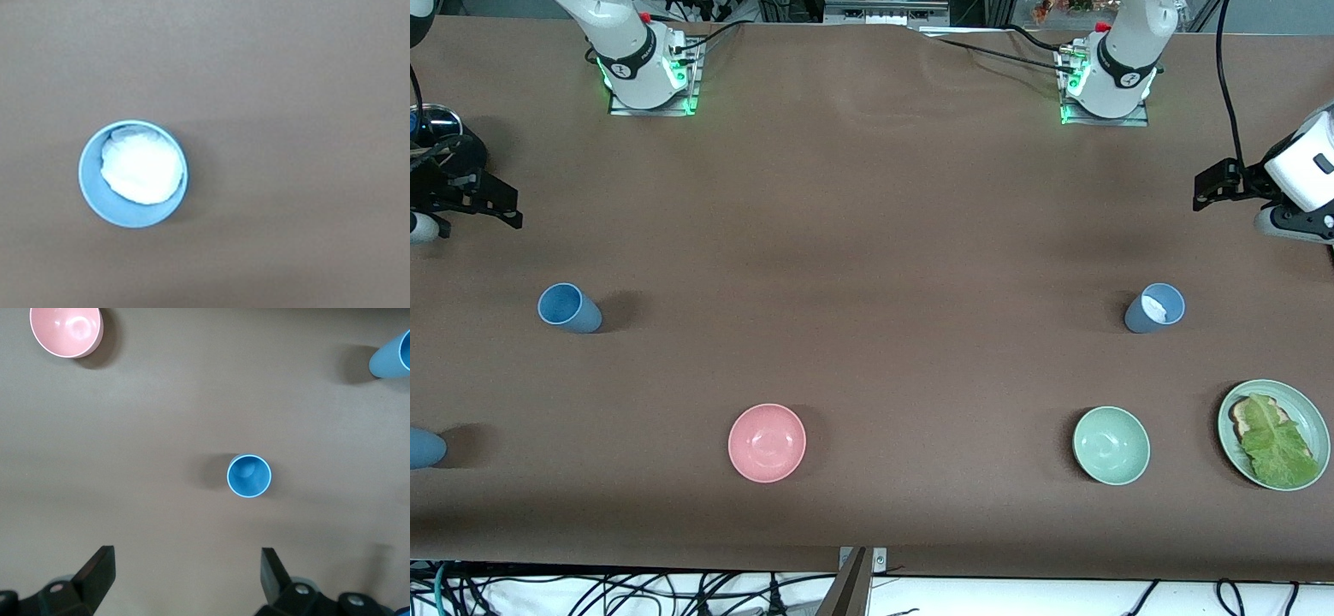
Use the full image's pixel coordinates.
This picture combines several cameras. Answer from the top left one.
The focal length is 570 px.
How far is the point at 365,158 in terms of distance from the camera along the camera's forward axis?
1.695 feet

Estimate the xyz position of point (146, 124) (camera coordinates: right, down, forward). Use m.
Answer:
(-0.049, -0.023, 0.483)

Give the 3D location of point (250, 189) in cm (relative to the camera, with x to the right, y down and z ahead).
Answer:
(4.2, 3.3, 51.9)

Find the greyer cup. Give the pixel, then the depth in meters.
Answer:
[133,172], 0.511 meters

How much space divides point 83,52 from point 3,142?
10.7 cm

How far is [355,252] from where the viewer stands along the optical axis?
20.74 inches

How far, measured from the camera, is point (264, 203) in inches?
20.51

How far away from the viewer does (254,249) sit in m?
0.53

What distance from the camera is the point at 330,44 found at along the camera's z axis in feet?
1.66

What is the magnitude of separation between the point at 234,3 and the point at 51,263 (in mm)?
287

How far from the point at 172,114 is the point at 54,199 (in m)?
0.13

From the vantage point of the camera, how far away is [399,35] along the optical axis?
504 millimetres

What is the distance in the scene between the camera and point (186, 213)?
52.2 centimetres

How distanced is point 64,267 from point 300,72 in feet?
0.92

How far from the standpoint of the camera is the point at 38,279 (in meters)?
0.53
